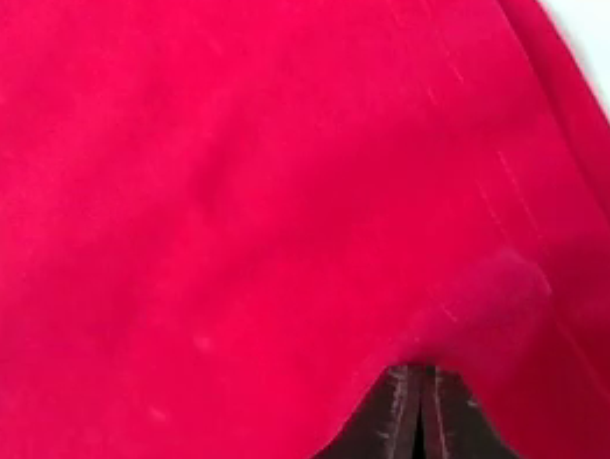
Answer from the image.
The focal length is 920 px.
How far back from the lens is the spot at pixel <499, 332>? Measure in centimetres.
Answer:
Looks like 18.9 cm.
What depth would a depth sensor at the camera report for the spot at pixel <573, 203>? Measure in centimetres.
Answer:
Somewhere near 18.9 cm.
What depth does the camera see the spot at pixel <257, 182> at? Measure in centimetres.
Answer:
Around 20.4 cm.
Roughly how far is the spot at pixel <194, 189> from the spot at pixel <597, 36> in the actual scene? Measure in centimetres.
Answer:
I get 9.3 cm.
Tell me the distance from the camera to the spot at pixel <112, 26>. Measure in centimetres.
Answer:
Close to 21.0 cm.
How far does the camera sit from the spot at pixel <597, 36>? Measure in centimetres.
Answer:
About 18.9 cm.
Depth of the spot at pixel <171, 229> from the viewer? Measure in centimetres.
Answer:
20.7 cm or so.
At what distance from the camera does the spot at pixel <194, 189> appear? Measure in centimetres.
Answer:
It's roughly 20.7 cm from the lens.
